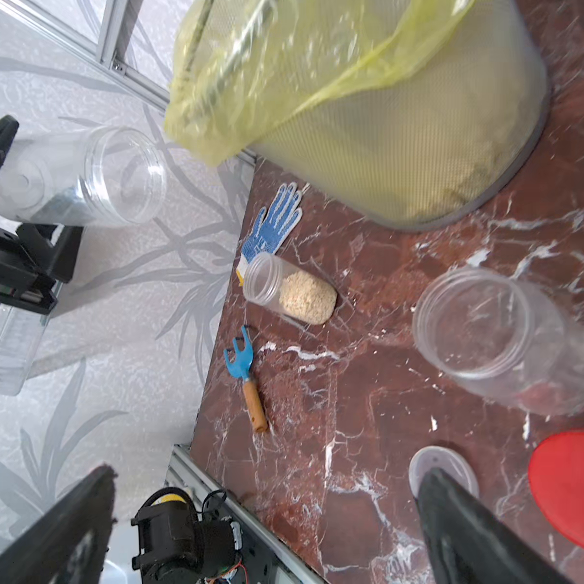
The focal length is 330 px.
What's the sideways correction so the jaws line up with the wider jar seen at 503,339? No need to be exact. right: 130 mm
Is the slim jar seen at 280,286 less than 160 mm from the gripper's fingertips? no
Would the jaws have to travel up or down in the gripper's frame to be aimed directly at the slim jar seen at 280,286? down
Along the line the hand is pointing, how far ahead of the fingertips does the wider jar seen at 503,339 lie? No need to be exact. about 89 mm
